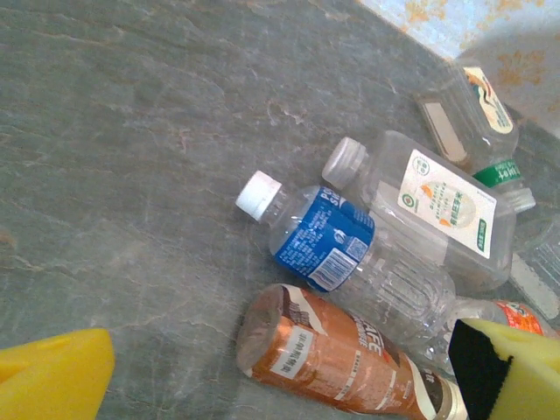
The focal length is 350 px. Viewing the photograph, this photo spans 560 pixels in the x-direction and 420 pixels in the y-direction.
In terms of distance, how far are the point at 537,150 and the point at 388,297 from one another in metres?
0.357

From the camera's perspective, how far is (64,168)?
0.793ft

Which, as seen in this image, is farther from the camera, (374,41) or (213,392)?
(374,41)

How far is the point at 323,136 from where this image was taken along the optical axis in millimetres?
327

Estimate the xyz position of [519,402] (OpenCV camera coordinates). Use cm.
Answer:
(4.6, 3.6, 6.5)

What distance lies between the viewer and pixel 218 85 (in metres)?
0.311

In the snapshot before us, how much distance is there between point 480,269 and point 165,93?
0.291 meters

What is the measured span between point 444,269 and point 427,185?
0.223 ft

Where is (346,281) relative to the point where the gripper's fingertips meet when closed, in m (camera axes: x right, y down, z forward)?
(0.045, 0.011, 0.131)

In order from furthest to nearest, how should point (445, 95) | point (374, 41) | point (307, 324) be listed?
point (374, 41) > point (445, 95) > point (307, 324)

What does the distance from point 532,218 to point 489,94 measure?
0.493 ft

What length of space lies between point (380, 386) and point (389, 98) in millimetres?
295

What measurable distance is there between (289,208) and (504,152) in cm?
23.4

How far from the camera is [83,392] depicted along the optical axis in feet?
0.278

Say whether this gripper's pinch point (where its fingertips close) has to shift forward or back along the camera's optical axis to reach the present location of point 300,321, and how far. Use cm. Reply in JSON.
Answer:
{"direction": "forward", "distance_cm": 9.5}

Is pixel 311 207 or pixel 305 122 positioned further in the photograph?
pixel 305 122

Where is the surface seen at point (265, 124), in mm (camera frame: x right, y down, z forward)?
(-9, -78, 311)

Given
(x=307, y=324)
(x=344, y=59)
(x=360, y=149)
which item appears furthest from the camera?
(x=344, y=59)

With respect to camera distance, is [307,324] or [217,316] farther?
[217,316]

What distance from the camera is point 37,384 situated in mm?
71

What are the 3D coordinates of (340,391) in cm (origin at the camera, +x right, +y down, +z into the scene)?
(3.7, 10.2, 19.3)

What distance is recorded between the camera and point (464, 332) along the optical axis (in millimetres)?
84

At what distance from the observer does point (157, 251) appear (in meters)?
0.241

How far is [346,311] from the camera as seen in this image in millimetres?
235

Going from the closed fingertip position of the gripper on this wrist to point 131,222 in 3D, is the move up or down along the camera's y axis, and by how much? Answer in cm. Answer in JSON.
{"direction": "up", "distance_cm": 2.6}

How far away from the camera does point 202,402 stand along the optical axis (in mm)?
215

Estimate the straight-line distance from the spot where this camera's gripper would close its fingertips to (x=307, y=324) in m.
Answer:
0.102
